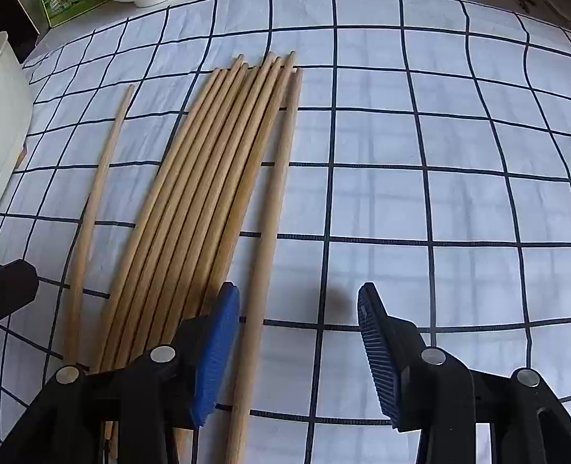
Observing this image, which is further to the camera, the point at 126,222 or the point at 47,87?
the point at 47,87

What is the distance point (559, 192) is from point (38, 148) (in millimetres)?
358

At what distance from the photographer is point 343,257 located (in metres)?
0.138

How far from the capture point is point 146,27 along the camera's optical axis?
0.729 feet

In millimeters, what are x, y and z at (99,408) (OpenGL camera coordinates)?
(-48, -46, -66)

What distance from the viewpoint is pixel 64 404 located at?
0.057 meters

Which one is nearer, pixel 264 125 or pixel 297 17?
pixel 264 125

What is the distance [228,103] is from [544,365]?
0.215 m

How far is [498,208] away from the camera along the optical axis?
13.5 cm

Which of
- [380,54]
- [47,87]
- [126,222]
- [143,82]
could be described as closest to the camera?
[126,222]

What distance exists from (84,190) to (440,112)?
21.6 cm

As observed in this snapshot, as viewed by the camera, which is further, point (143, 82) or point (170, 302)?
point (143, 82)

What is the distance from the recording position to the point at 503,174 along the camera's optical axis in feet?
0.463

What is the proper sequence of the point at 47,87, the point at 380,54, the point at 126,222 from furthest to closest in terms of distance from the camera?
the point at 47,87 > the point at 380,54 > the point at 126,222

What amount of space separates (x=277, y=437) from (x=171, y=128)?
0.564 ft

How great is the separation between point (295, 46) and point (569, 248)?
20.8cm

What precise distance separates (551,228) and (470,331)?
0.234 feet

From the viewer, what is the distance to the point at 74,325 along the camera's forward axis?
0.452 feet

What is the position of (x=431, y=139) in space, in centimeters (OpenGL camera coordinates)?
(7.7, 4.8, -15.6)

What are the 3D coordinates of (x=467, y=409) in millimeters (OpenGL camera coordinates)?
(39, -40, -56)

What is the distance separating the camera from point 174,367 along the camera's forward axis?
0.075 meters

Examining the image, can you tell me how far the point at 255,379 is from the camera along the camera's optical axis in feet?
0.401

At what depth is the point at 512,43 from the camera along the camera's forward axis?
0.517ft
